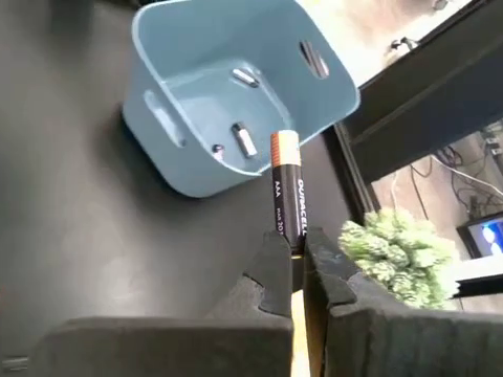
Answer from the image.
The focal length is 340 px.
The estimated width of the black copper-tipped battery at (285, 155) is 1.0 cm.
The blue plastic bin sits 42.3 cm from the camera.
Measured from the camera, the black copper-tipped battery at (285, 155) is 11.6 cm away.
